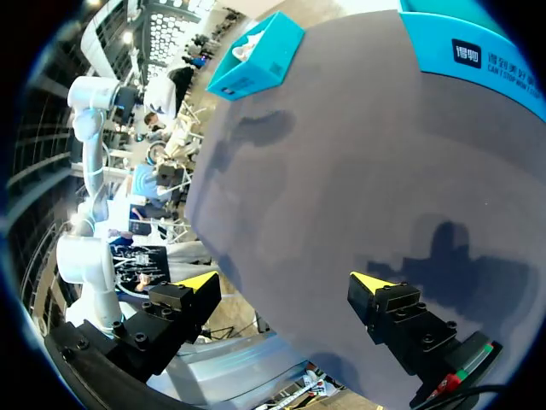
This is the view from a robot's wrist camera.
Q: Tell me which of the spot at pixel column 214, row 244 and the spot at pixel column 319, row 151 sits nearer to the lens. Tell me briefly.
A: I'd say the spot at pixel column 319, row 151.
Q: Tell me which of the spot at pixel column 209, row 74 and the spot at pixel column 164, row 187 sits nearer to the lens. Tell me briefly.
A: I'd say the spot at pixel column 164, row 187.
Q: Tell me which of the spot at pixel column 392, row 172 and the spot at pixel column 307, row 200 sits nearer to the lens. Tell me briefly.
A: I'd say the spot at pixel column 392, row 172.
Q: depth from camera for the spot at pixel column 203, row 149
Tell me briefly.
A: 856 millimetres, roughly.
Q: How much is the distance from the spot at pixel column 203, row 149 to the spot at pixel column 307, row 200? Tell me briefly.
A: approx 759 millimetres
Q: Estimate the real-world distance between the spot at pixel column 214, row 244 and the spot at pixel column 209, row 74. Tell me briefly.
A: Estimated: 6320 millimetres.
